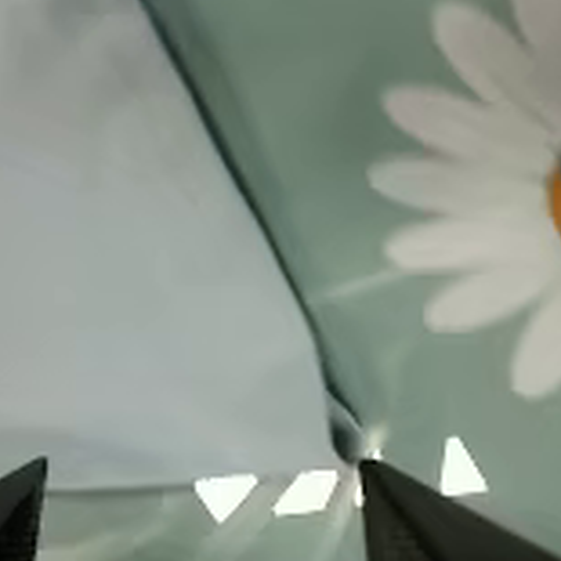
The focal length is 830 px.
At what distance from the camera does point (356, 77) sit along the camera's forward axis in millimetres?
215

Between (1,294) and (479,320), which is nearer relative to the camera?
(479,320)

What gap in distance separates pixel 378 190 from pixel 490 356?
0.186ft

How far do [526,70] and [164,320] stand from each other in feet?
0.492

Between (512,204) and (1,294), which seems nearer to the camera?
(512,204)

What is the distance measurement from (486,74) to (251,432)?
155mm

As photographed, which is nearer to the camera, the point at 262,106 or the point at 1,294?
the point at 262,106

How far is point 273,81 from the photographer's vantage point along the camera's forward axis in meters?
0.227

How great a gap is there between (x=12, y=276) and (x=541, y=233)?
0.667 ft

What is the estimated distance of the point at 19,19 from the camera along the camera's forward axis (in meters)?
0.259

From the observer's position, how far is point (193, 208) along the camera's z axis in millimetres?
261

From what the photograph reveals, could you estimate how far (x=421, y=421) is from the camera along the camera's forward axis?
26.1 centimetres

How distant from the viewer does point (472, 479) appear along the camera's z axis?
26.3cm

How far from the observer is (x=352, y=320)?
254mm

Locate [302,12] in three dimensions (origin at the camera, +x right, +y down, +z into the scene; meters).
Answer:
(0.005, -0.067, 0.214)

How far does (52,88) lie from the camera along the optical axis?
0.871 feet

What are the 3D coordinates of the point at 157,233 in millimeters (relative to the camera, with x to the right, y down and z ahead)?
(-41, -16, 274)

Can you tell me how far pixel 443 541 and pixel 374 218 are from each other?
10.4cm

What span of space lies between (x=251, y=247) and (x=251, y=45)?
6.3 centimetres

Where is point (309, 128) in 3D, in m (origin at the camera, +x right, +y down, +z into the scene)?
(0.008, -0.041, 0.229)

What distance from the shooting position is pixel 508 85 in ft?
0.653
